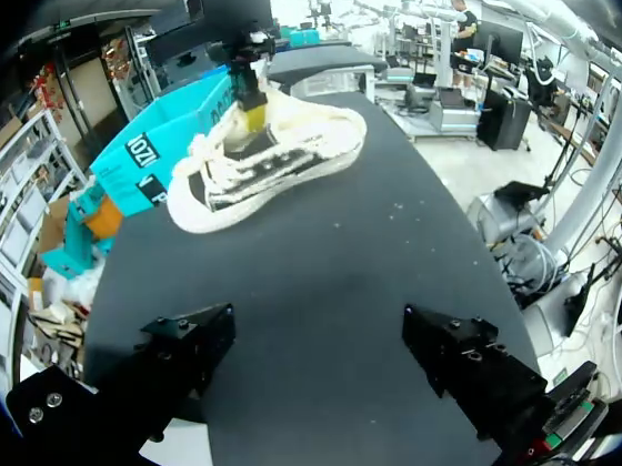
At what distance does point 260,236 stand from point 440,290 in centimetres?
25.0

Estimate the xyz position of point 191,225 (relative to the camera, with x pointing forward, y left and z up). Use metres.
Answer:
(0.238, 0.133, 0.007)

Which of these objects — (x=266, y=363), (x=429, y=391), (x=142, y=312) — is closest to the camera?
(x=429, y=391)

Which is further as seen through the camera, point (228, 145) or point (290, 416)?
point (228, 145)

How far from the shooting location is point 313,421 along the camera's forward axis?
177mm

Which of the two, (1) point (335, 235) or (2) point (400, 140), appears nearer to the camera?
(1) point (335, 235)

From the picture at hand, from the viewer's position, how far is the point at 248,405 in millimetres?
192

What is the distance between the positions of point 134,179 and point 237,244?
0.274 m

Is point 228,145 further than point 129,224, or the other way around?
point 129,224

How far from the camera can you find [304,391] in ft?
0.653

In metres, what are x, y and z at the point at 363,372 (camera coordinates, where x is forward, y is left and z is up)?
(0.203, -0.052, -0.141)

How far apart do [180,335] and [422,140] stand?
6.861ft

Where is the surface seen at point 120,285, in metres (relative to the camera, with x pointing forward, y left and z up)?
(0.308, 0.339, -0.096)

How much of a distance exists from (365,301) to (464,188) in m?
1.504

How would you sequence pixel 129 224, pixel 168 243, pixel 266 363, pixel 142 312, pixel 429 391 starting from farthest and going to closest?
1. pixel 129 224
2. pixel 168 243
3. pixel 142 312
4. pixel 266 363
5. pixel 429 391

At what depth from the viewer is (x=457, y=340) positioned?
0.197ft

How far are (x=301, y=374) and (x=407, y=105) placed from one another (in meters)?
2.486

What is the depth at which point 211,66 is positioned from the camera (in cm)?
128.4

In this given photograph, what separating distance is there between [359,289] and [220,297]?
0.570 feet

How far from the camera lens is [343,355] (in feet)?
0.715

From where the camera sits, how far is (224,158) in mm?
219

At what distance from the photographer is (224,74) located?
0.563 m

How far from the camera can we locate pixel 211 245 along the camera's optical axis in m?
0.335
